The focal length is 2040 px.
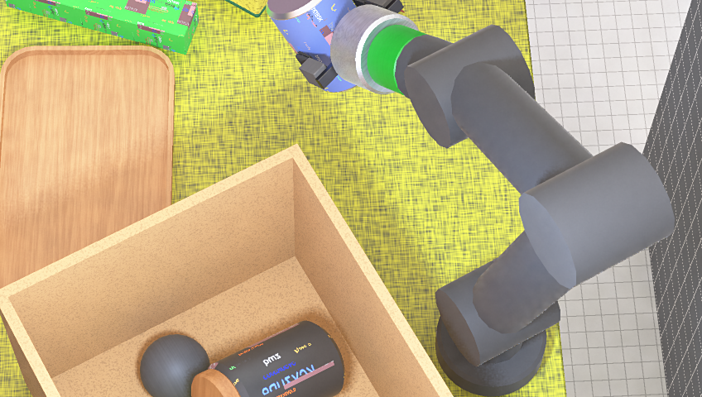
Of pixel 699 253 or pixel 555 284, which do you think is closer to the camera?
pixel 555 284

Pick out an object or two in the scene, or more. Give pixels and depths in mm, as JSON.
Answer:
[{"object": "tray", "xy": [80, 148], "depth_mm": 2060}]

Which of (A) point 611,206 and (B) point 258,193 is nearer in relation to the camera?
(A) point 611,206

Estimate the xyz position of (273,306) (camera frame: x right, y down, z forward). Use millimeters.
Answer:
(-76, 106, 1989)

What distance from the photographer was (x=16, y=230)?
2.020m

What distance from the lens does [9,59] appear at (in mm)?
2092

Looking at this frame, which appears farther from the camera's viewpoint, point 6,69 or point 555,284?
point 6,69

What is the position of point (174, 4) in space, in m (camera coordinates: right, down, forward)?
(-0.182, -0.200, 2.095)

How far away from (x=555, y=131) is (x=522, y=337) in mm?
313

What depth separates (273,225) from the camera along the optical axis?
1.922m

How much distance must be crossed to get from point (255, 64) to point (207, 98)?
0.205 feet

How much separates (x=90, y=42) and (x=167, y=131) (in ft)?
0.441

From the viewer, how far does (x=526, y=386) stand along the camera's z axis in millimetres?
1960

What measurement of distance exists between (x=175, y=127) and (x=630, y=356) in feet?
3.473

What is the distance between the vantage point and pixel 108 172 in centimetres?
204.9

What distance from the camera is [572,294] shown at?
2.950m

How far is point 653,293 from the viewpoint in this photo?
2954 millimetres

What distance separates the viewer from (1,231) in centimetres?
201.9
